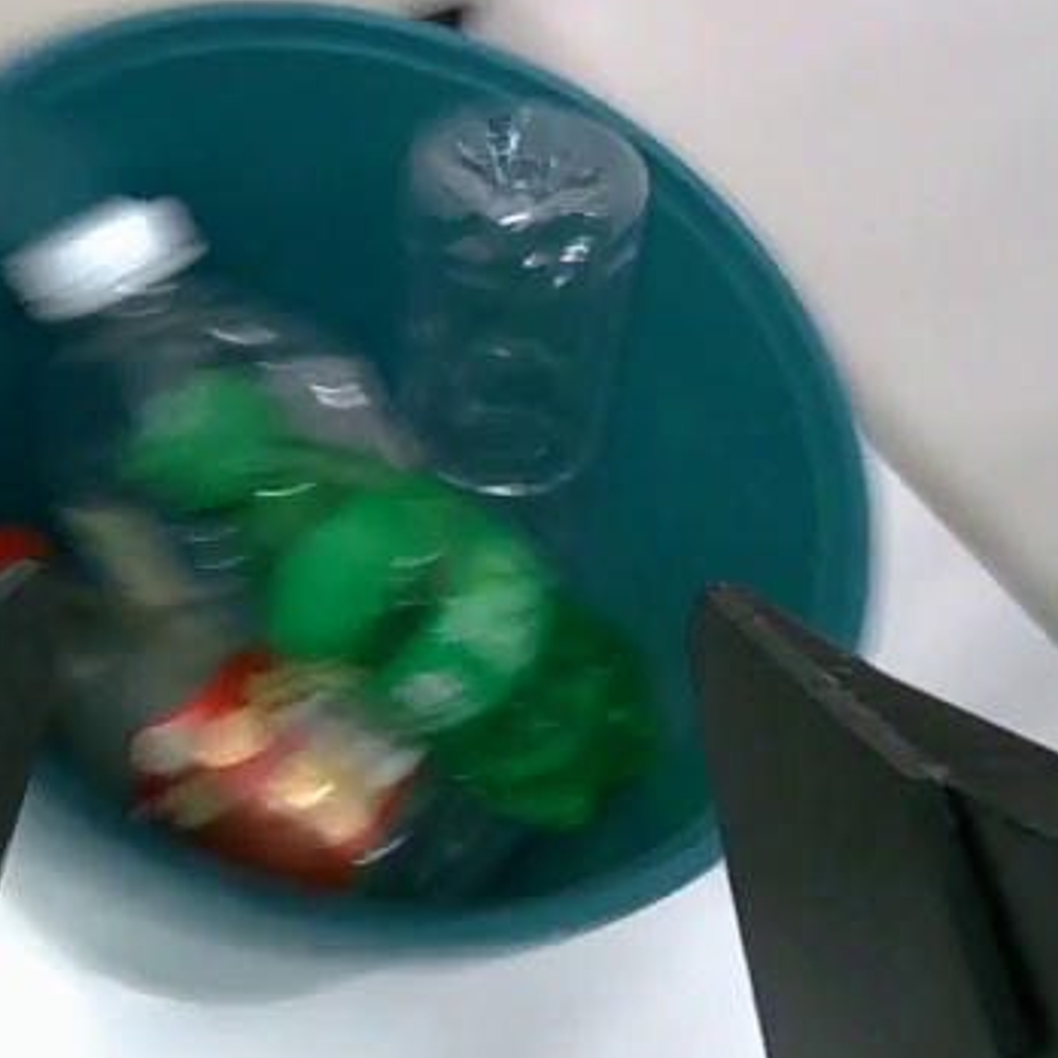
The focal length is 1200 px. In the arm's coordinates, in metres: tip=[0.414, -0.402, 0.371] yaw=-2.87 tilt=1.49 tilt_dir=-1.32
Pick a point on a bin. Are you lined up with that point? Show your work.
Bin: pixel (779, 430)
Where the gripper would land if lowered vertically: (139, 1051)
Error right in the image ≈ 0.129 m
Error up in the image ≈ 0.119 m
Image right, in the arm's axes = (cos(yaw), sin(yaw)) = (cos(-2.87), sin(-2.87)) = (-0.963, -0.268)
Image up, in the arm's axes = (-sin(yaw), cos(yaw)) = (0.268, -0.963)
Move = error right × image right + error up × image up = 0.129 × (-0.963, -0.268) + 0.119 × (0.268, -0.963) = (-0.092, -0.149) m
Goal = tip + move = (0.414, -0.402) + (-0.092, -0.149) = (0.322, -0.551) m
Length of the move = √((-0.092)² + (-0.149)²) = 0.175 m
Lined up (within 0.02 m)? 0.175 ≥ 0.02, so no
